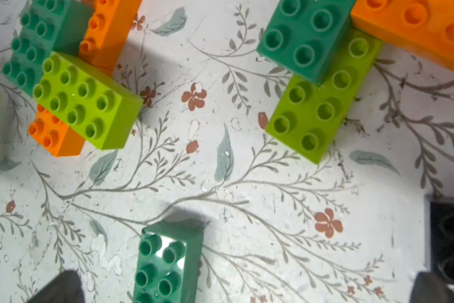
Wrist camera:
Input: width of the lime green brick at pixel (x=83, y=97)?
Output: ~3.4 cm
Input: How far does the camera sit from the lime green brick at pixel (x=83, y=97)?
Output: ~19.4 cm
